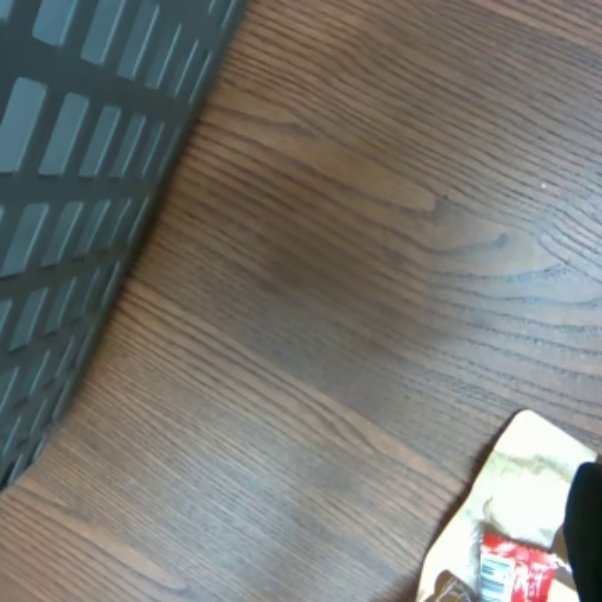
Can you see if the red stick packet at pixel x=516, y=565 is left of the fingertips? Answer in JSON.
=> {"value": false}
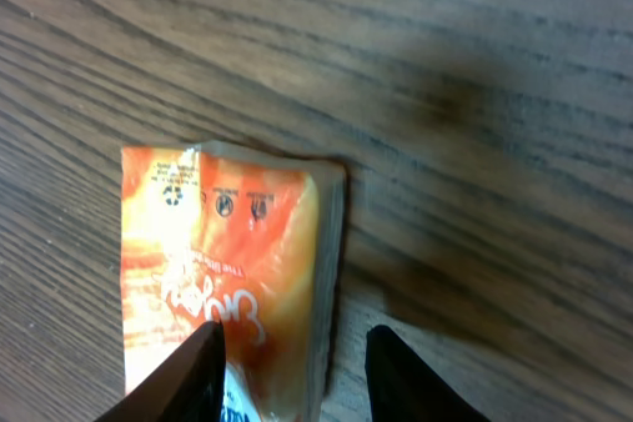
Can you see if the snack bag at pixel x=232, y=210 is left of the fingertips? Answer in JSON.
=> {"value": true}
